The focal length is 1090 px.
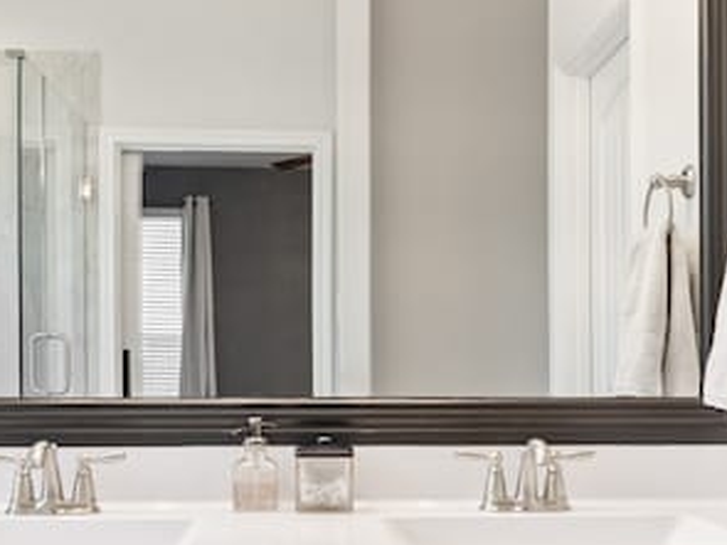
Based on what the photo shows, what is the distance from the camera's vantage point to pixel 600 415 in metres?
1.84

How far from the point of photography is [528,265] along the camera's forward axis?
186 cm

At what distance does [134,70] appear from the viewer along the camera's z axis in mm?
1839

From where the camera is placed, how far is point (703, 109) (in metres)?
1.89

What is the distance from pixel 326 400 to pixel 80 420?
407 mm

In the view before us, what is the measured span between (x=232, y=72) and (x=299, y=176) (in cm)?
20

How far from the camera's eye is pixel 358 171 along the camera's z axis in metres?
1.86

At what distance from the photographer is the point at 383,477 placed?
1797 millimetres

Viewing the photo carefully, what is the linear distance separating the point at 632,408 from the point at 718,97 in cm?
55

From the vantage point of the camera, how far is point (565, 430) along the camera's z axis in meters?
1.83

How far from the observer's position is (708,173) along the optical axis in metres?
1.88

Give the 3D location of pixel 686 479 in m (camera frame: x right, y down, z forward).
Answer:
(0.55, 0.35, 1.84)

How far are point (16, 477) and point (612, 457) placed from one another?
3.21 feet

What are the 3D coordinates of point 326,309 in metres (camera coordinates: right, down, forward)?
(-0.06, 0.06, 1.83)

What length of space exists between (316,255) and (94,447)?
1.60 ft

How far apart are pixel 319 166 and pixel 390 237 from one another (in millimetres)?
170

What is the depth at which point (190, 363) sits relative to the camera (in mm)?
1803

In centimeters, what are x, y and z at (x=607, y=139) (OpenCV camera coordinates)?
(41, -22, 188)
